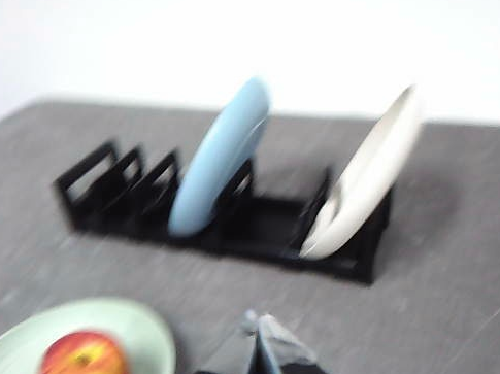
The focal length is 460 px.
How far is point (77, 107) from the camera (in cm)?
101.4
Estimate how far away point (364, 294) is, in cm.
48.2
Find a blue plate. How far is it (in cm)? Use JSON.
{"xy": [228, 144], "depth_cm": 44.4}
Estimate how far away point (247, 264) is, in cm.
54.0
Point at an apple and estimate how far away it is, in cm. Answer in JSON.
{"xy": [84, 369], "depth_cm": 36.1}
